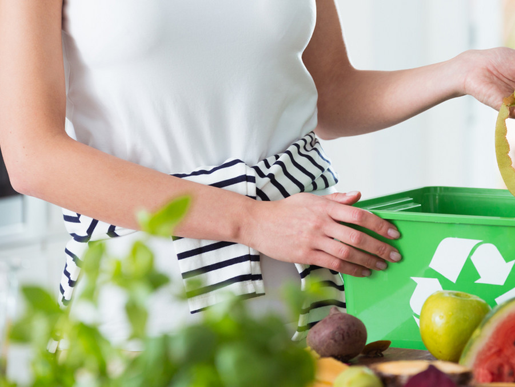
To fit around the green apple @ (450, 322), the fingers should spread seven centimetres.
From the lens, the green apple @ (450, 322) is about one hundred centimetres away.
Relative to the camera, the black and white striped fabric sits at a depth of one hundred twenty-three centimetres.
